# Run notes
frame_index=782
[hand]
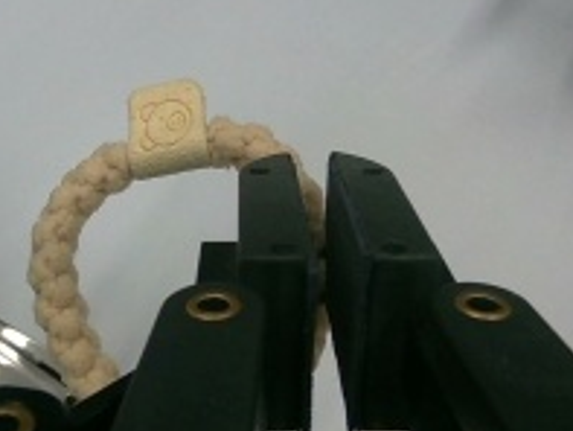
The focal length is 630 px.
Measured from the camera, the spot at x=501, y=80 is 31.5 centimeters away.
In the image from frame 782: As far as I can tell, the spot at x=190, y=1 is 34.5 centimeters from the camera.
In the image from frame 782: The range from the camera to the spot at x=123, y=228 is 26.6 centimeters.
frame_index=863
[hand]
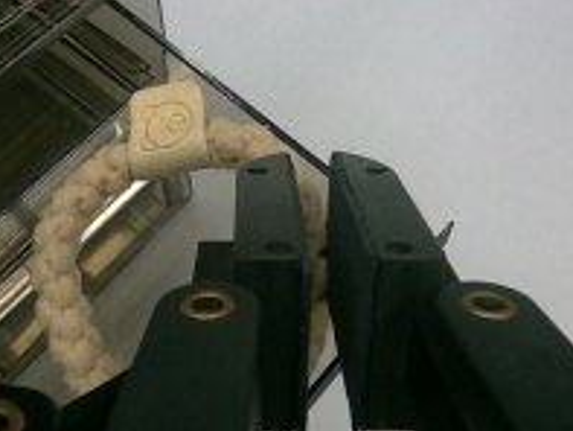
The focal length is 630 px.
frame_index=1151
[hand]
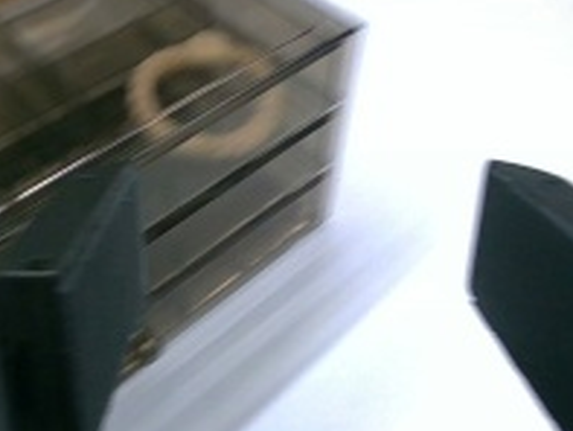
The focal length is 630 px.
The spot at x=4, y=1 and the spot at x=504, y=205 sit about 23.1 centimeters from each other.
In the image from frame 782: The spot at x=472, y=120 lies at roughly 30.0 centimeters from the camera.
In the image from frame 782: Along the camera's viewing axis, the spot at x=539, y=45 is 32.8 centimeters out.
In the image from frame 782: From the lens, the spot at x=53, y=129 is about 29.5 centimeters away.
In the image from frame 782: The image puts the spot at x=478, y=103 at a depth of 30.6 centimeters.
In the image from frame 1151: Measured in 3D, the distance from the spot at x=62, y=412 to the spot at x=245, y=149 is 14.2 centimeters.
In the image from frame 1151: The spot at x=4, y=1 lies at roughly 25.3 centimeters from the camera.
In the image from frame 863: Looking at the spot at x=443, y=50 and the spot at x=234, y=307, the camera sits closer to the spot at x=234, y=307.
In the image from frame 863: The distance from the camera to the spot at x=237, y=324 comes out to 7.4 centimeters.
